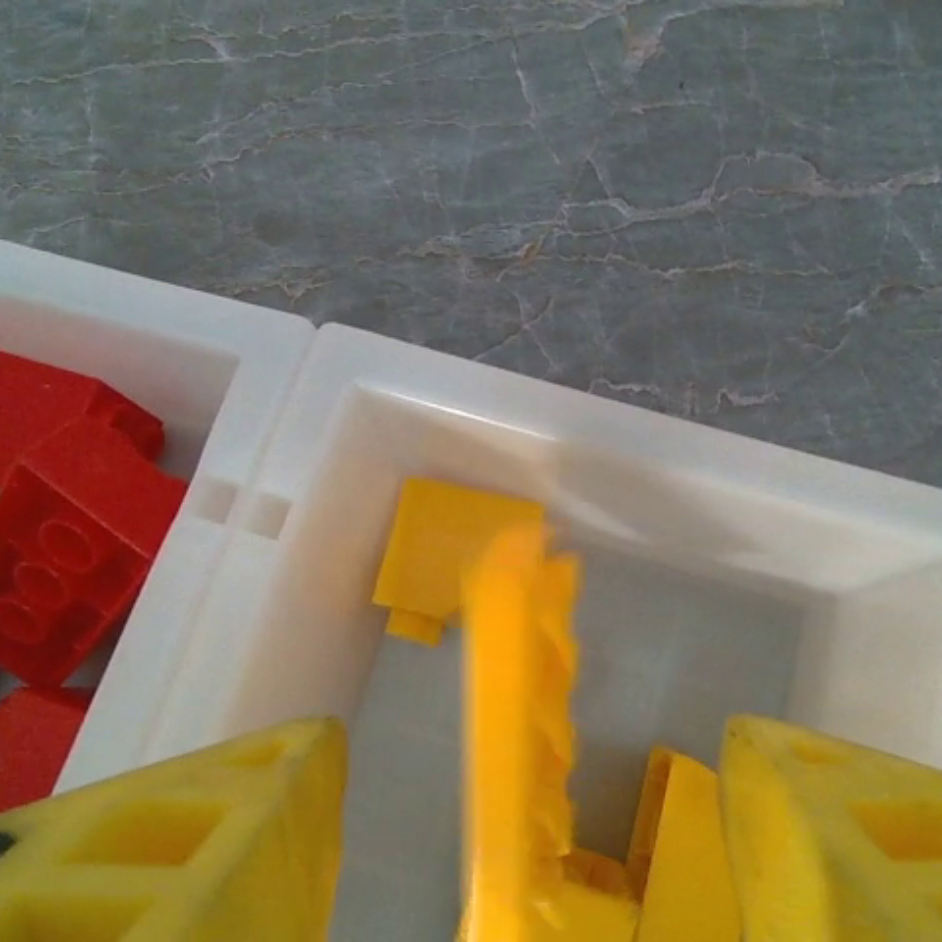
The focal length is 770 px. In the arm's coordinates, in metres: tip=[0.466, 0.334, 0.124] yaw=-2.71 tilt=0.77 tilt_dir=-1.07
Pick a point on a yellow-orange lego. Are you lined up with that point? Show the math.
Yellow-orange lego: at (448, 524)
Where the gripper would land, going straight down: (561, 734)
Error right in the picture ≈ -0.022 m
Error up in the picture ≈ 0.043 m
Picture right, in the arm's axes = (cos(yaw), sin(yaw)) = (cos(-2.71), sin(-2.71)) = (-0.908, -0.418)
Picture up, in the arm's axes = (-sin(yaw), cos(yaw)) = (0.418, -0.908)
Move = error right * picture right + error up * picture up = -0.022 * (-0.908, -0.418) + 0.043 * (0.418, -0.908) = (0.038, -0.030) m
New position = tip + move = (0.466, 0.334) + (0.038, -0.030) = (0.504, 0.304) m
Length of the move = sqrt(0.038^2 + (-0.030)^2) = 0.048 m
Lined up (within 0.02 m)? 0.048 >= 0.02, so no
